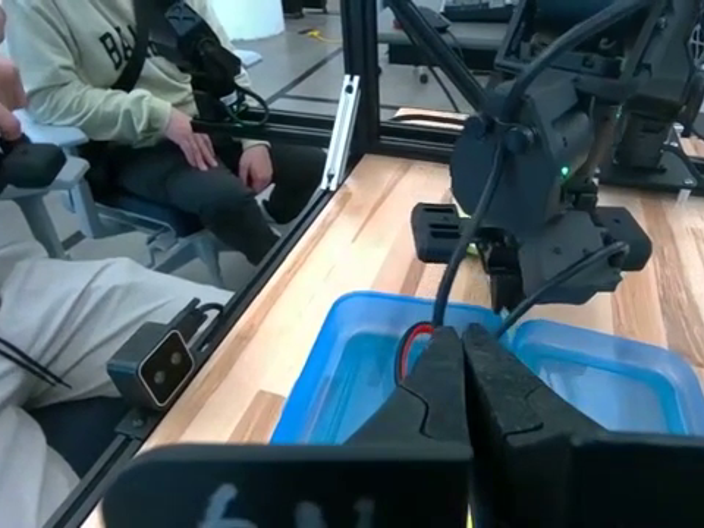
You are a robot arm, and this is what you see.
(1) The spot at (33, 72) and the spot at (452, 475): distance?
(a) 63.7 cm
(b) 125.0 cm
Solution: b
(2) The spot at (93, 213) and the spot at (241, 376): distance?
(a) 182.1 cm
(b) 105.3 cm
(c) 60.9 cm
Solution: b
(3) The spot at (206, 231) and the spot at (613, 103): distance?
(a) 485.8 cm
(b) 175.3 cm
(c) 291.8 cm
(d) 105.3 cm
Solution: d
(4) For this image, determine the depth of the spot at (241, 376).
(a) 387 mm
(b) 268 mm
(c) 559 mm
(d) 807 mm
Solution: a
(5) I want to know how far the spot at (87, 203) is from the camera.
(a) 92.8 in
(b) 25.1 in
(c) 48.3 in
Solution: c
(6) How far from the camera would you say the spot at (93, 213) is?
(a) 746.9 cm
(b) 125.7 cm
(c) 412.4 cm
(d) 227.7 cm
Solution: b
